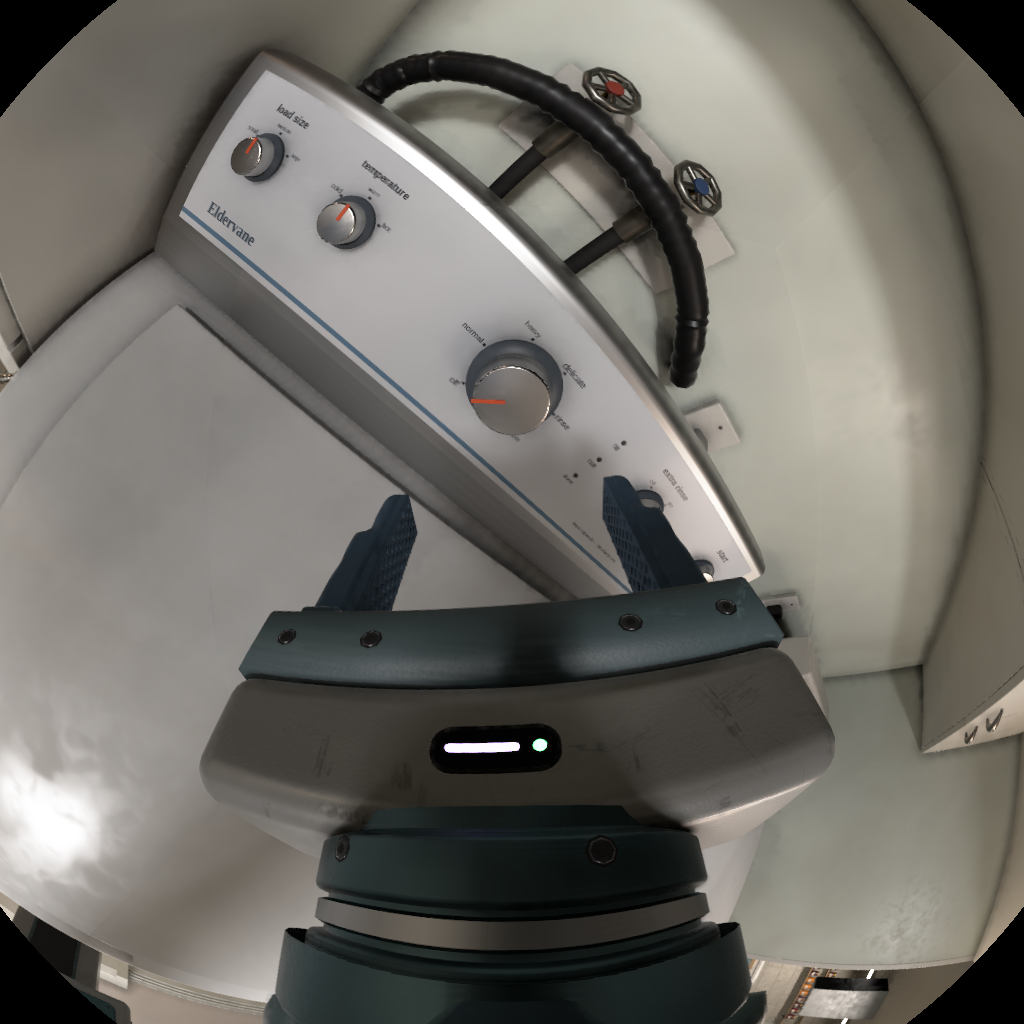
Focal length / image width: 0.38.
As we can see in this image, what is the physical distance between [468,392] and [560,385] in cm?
6.5

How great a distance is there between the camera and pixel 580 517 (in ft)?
1.13

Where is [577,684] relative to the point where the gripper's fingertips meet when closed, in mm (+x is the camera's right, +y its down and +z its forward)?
(13, 31, -105)

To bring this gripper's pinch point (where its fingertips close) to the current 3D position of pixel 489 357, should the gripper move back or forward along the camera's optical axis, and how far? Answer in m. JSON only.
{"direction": "forward", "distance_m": 0.082}

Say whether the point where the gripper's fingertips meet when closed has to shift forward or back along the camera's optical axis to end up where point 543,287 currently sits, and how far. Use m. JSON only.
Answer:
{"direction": "forward", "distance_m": 0.056}

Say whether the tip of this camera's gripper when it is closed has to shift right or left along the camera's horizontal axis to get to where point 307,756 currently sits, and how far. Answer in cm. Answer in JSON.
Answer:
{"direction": "left", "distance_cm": 3.0}

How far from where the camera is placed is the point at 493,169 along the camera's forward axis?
283mm

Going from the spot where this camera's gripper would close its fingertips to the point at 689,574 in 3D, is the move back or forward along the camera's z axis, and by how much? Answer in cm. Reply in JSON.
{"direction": "back", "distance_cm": 6.7}

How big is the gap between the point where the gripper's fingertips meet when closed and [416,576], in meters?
0.17

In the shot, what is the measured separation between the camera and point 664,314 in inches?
14.25

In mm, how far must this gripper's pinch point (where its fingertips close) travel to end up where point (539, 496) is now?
169

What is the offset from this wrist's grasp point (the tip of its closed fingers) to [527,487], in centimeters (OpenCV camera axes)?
(1.5, -1.8, 16.2)

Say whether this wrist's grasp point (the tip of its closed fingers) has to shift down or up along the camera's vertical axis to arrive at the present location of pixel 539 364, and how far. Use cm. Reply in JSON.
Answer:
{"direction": "up", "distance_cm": 9.5}

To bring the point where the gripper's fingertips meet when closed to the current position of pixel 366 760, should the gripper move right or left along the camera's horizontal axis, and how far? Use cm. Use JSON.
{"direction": "left", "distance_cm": 2.0}

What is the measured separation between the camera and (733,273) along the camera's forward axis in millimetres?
292

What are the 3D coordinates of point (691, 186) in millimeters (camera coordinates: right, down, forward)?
(139, -251, 204)

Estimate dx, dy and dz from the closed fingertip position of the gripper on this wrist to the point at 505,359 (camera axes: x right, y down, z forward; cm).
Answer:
(-0.2, -9.4, 7.2)

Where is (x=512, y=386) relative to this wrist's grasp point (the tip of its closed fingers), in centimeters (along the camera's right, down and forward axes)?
(0.2, -7.6, 7.3)

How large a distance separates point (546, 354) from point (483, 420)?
2.43 inches

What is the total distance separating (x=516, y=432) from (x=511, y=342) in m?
0.06
